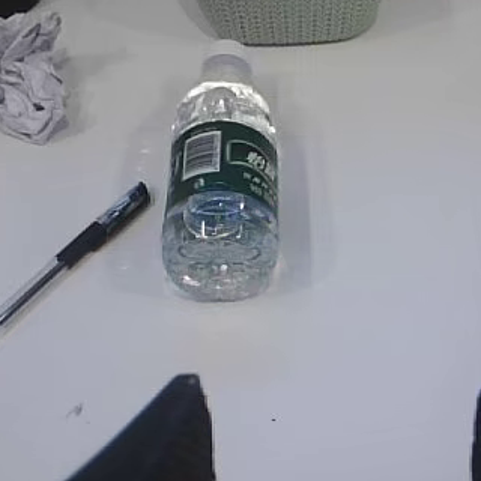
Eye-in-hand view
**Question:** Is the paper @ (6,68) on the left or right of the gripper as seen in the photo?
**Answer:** Left.

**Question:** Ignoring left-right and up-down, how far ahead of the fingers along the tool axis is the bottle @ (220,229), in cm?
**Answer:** 23.8 cm.

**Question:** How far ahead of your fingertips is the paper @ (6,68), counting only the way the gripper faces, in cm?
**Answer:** 37.6 cm.

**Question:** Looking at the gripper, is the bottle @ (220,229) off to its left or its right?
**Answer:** Left.

